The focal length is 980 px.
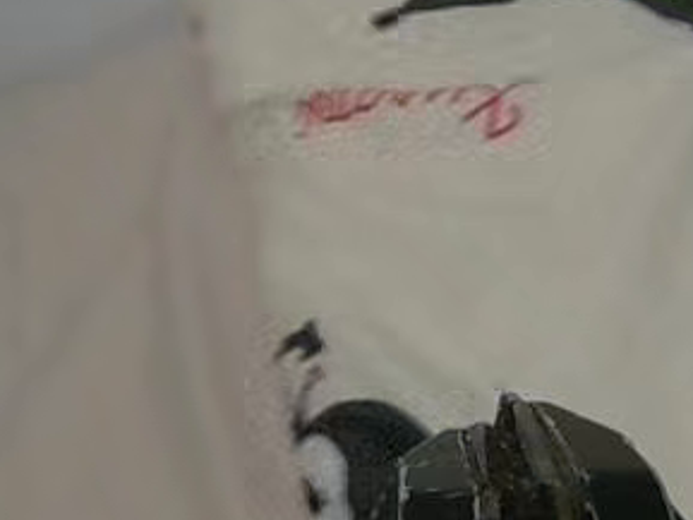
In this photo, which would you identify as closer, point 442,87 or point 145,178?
point 442,87

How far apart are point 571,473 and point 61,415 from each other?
19.02 inches

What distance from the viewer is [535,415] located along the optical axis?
9.4cm

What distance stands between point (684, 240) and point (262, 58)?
0.950ft

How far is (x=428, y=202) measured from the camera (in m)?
0.449

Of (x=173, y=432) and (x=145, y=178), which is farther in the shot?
(x=145, y=178)

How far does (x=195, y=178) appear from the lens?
61.5 centimetres

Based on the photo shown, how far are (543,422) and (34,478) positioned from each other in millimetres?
458

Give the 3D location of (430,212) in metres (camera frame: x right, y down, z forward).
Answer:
(0.039, -0.021, 0.445)

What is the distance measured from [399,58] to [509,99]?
0.260 feet

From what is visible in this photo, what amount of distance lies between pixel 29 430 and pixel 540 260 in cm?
29.2

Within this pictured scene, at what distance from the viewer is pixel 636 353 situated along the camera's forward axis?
355 millimetres

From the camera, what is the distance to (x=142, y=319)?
54.9cm

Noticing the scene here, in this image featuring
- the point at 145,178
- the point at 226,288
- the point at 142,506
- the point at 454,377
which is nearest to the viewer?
the point at 454,377

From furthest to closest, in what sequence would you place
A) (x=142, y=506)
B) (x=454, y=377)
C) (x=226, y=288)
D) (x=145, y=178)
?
(x=145, y=178) > (x=226, y=288) > (x=142, y=506) > (x=454, y=377)

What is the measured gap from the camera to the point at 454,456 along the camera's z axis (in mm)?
88

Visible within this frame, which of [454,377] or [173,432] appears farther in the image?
[173,432]

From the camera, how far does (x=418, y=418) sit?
1.213 feet

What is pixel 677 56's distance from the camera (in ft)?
1.493

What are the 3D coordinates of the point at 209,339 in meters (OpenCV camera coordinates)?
(-0.069, 0.042, 0.515)

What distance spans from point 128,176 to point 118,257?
0.077m

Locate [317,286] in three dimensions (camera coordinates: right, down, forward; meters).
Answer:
(-0.012, 0.013, 0.443)

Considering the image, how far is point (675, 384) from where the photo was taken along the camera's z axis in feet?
1.117
